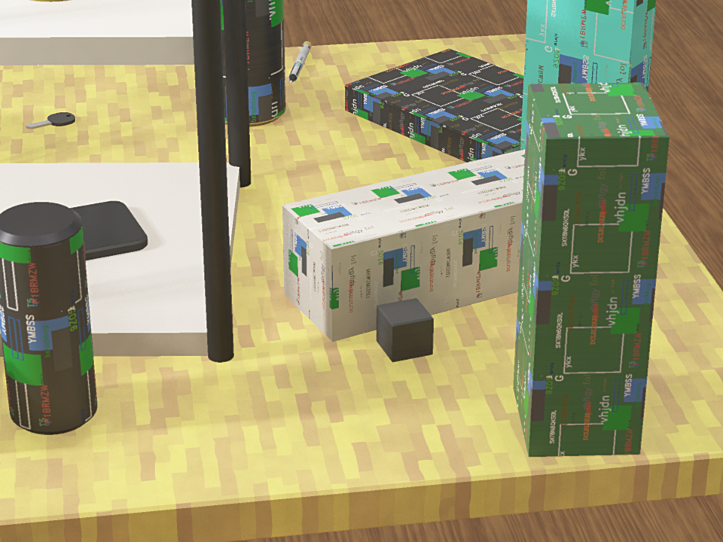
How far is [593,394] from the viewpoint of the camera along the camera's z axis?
1.011 meters

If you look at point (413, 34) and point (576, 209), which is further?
point (413, 34)

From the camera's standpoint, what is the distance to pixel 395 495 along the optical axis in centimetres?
100.9

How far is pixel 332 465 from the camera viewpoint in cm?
102.3

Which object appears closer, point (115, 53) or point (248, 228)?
point (115, 53)

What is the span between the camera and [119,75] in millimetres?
1558

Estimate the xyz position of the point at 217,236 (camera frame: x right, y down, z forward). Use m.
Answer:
(-0.089, -0.021, 1.082)

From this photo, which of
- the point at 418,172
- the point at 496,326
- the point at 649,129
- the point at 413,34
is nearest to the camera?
the point at 649,129

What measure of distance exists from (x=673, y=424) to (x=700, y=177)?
2048 mm

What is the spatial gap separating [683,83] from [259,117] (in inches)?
83.46

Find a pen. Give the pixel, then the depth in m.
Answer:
(300, 62), 1.567 m

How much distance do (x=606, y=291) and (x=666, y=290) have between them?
0.797 feet

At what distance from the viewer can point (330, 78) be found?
5.094 ft

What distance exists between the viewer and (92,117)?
4.839 feet

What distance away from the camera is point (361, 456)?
1032 mm

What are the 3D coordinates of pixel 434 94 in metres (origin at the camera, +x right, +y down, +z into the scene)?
(0.061, -0.147, 1.459)

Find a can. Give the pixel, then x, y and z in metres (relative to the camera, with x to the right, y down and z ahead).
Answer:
(46, 318), at (-0.182, 0.028, 1.009)

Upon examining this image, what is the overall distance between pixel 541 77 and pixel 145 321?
37.7cm

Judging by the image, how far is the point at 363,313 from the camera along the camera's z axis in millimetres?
1150
